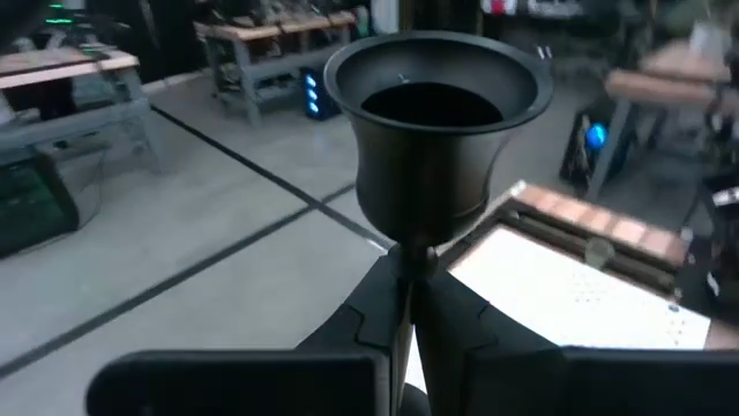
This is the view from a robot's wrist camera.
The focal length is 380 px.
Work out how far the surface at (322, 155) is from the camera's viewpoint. Approx. 2.776 metres
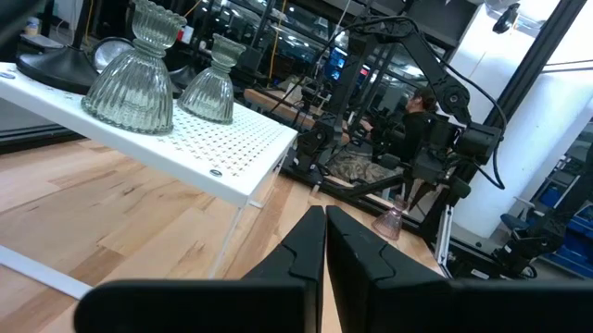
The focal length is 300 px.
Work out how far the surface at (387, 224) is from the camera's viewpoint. Approx. 0.723 metres
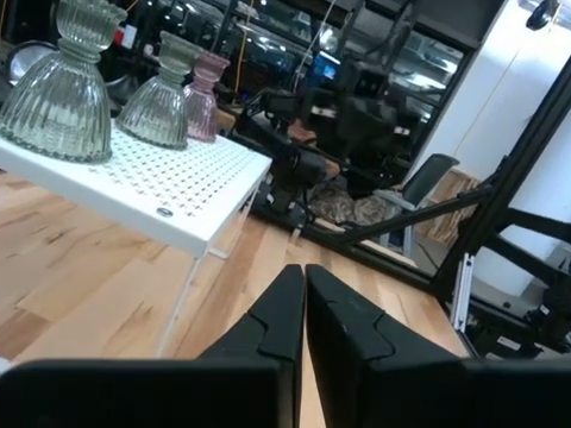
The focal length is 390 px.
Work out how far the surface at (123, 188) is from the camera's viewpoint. Approx. 0.231 metres
